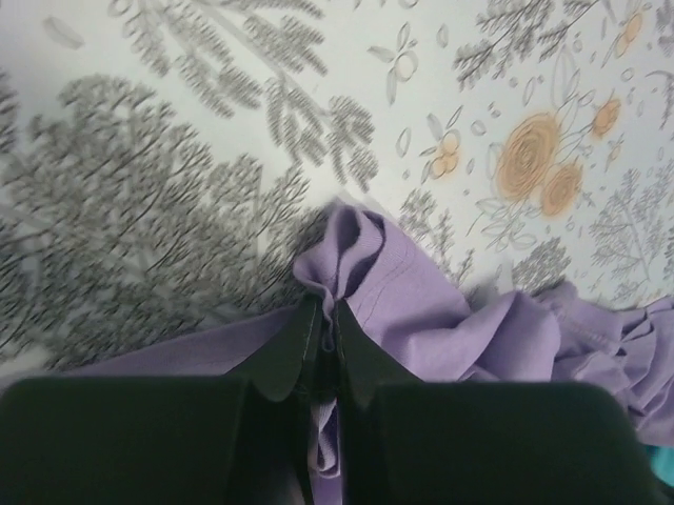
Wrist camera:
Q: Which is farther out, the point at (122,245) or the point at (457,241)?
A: The point at (457,241)
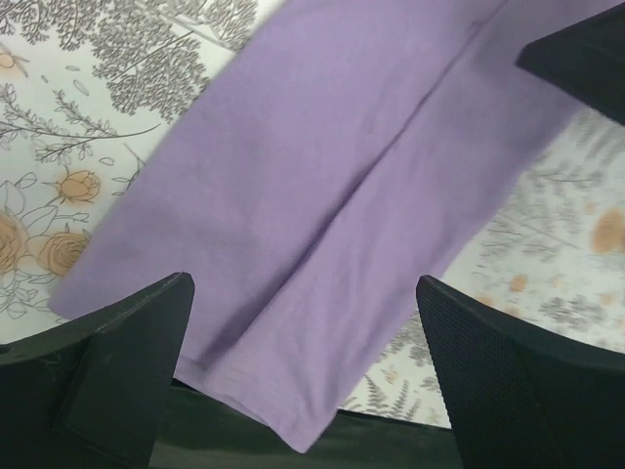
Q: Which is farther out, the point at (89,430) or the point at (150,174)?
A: The point at (150,174)
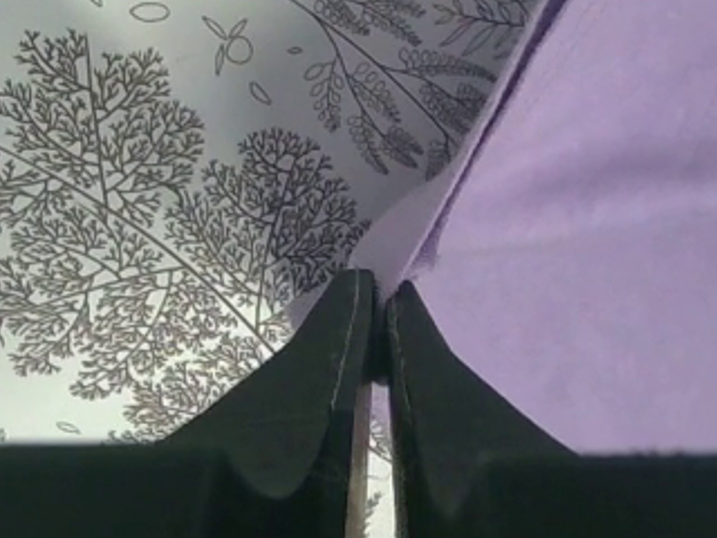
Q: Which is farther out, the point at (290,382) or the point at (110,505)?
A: The point at (290,382)
